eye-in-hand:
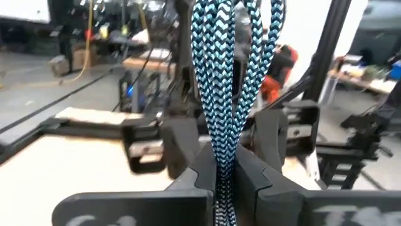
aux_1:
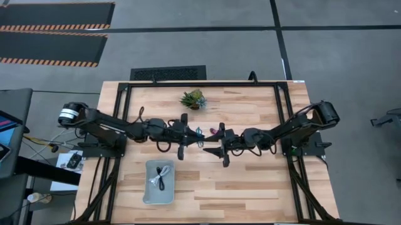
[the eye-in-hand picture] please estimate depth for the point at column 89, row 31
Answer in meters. 3.6 m
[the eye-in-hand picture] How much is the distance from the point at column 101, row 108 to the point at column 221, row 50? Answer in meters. 3.0 m
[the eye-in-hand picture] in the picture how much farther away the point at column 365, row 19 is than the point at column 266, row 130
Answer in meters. 3.5 m
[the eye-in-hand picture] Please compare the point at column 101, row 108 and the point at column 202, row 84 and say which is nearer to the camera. the point at column 202, row 84
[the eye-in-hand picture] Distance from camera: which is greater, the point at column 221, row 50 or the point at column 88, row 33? the point at column 88, row 33
